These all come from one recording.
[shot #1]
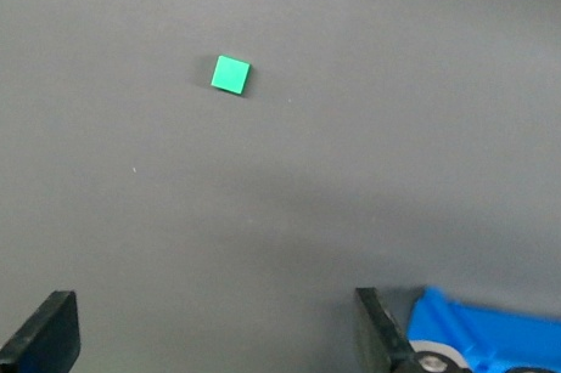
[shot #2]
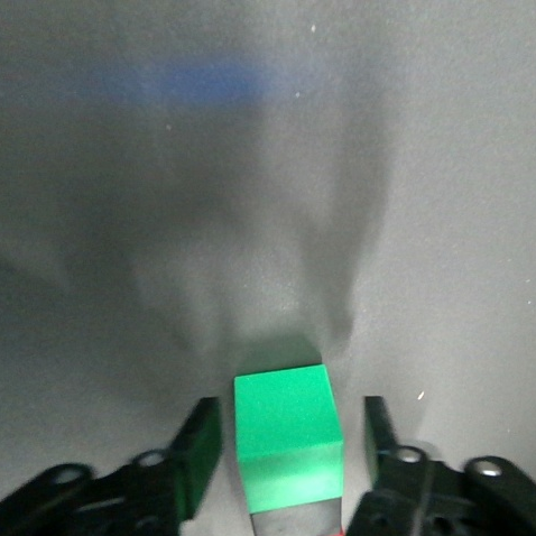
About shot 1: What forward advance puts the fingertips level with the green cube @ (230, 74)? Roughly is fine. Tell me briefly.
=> 38 cm forward.
